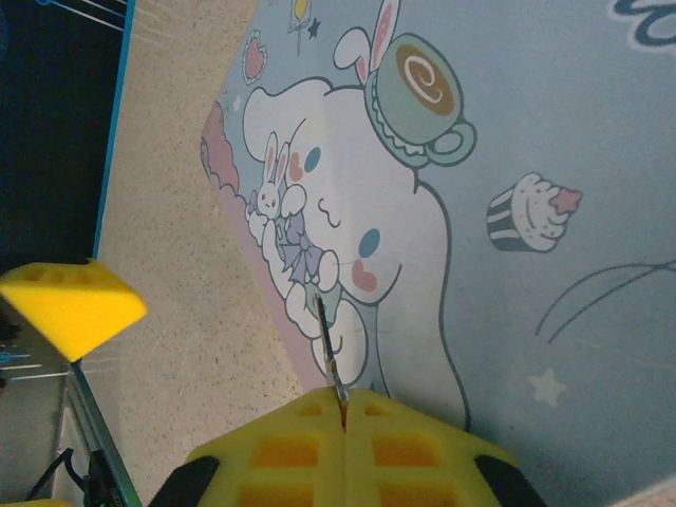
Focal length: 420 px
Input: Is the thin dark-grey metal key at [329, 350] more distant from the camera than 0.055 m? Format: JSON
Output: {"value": true}
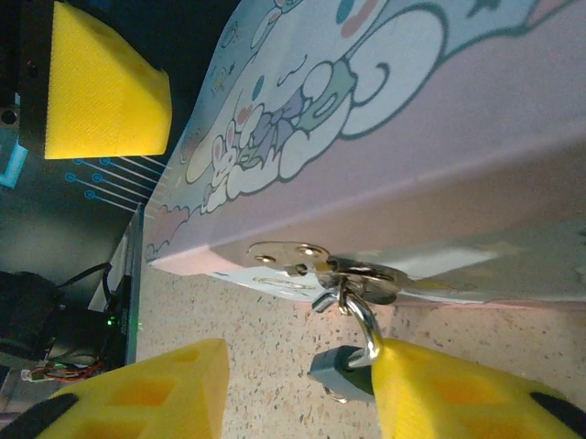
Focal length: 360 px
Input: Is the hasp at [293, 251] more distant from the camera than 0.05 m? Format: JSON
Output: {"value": true}
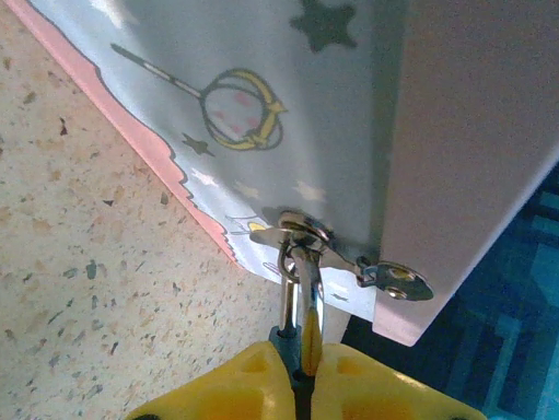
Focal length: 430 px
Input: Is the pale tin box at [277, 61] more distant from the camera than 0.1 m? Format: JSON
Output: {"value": false}
